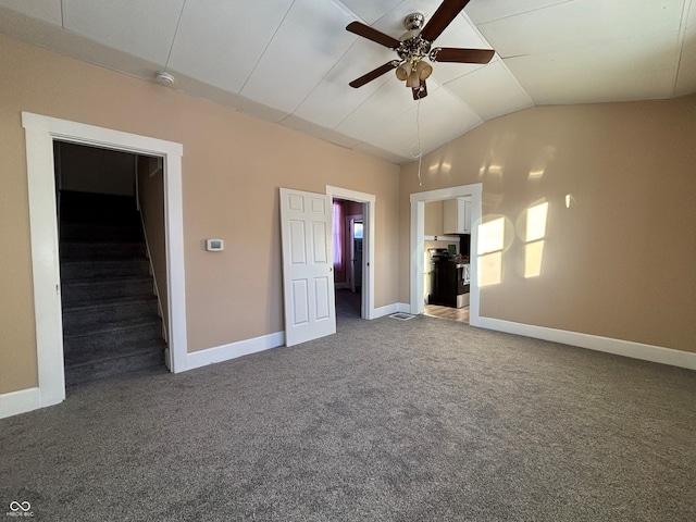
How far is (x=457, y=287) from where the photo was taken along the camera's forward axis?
5.72 metres

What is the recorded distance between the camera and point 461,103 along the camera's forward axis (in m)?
3.63

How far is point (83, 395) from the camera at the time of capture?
7.86 ft

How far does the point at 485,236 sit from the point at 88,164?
22.5ft

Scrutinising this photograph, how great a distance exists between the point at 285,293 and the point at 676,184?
14.4 ft

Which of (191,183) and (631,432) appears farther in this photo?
(191,183)

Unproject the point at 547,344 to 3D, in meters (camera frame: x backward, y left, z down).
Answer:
(-3.61, -2.53, 1.05)

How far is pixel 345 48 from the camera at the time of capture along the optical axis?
8.34 ft

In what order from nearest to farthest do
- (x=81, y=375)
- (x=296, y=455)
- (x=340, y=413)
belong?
(x=296, y=455)
(x=340, y=413)
(x=81, y=375)

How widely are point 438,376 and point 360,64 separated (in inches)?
122

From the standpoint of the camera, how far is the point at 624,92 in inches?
118

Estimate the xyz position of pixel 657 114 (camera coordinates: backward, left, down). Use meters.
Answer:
(-3.00, -3.26, -1.54)

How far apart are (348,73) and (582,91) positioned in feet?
8.51

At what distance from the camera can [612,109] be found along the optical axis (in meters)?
3.23

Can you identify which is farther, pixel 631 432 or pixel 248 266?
pixel 248 266

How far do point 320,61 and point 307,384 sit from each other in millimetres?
2977

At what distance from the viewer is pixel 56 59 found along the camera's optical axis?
7.17 ft

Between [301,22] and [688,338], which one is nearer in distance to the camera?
[301,22]

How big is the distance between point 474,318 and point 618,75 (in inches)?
125

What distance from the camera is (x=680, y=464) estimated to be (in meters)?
1.63

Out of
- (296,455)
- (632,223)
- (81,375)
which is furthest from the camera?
(632,223)

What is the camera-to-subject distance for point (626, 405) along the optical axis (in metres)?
2.24

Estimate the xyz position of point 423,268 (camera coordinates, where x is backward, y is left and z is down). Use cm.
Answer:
(-525, -139, 13)
